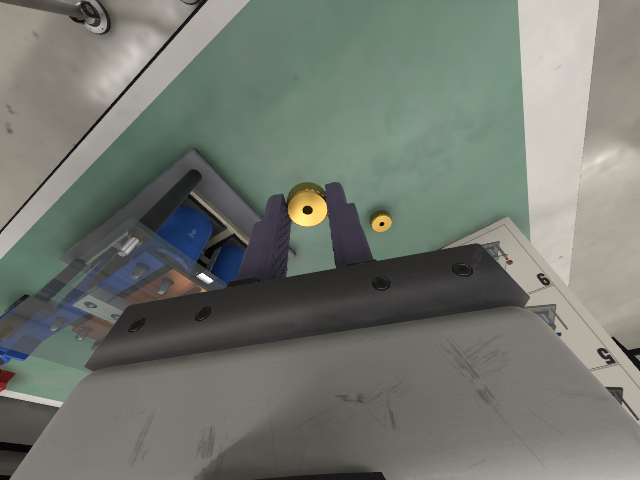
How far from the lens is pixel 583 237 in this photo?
4.898 ft

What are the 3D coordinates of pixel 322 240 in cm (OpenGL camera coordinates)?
(0.4, -0.1, -32.4)

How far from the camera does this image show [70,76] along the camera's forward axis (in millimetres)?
854

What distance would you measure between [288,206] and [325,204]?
0.02m

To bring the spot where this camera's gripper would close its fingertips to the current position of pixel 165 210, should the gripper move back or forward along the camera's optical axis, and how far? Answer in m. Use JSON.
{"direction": "forward", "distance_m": 0.033}

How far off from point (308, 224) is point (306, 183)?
2.6 centimetres

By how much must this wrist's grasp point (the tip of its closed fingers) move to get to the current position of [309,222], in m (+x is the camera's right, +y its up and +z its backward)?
(0.001, -0.014, 0.001)

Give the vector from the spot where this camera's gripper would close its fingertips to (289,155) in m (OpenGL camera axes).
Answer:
(-0.025, 0.067, -0.097)

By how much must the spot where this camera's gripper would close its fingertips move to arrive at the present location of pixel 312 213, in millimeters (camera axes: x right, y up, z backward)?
(4, -8, 5)

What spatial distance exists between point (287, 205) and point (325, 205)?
0.02 metres

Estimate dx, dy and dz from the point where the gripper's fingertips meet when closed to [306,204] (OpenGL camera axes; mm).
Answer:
(0, -3, 9)

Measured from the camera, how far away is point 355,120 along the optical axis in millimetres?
228

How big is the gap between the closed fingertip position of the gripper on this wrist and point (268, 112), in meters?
0.13

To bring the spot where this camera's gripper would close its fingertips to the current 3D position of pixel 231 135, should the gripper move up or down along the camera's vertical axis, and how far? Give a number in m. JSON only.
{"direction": "up", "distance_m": 0.081}

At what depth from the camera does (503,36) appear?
19.3cm

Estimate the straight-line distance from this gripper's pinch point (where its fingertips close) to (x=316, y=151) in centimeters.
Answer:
11.9

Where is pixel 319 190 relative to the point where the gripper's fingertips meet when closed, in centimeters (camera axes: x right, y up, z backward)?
(0.8, 0.5, 1.0)

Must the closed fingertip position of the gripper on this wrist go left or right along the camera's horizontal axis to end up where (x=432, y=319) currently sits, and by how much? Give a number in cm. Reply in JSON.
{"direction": "right", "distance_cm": 3.3}

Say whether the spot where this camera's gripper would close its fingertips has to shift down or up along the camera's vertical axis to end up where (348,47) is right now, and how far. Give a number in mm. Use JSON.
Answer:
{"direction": "up", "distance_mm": 138}

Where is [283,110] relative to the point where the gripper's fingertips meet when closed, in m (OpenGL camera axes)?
(-0.027, 0.100, -0.070)
